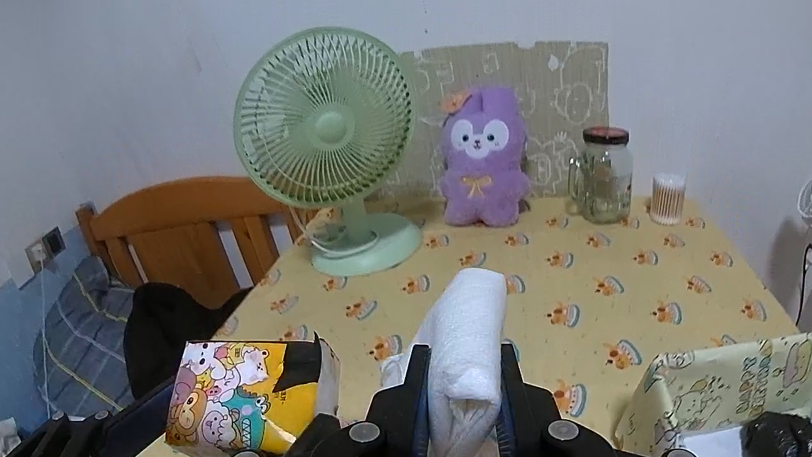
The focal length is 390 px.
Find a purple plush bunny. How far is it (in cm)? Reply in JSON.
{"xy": [482, 185], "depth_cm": 57.5}
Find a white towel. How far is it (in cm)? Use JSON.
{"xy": [461, 330], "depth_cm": 10.7}
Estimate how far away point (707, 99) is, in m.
0.556
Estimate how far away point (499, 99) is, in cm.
58.1
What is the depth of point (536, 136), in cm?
64.1
